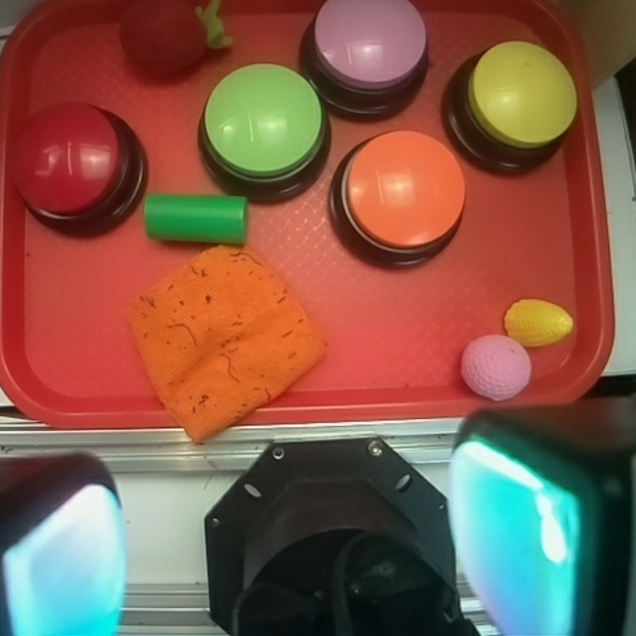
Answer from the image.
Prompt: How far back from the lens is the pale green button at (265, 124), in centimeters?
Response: 26.0 cm.

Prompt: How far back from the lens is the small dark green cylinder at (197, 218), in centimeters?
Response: 26.2 cm.

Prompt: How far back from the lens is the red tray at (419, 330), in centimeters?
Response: 29.2 cm.

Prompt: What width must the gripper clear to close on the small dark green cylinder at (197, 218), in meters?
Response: 0.029 m.

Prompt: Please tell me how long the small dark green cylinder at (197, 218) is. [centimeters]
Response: 6.4 cm.

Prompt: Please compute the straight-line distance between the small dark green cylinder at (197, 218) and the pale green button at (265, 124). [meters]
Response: 0.070 m.

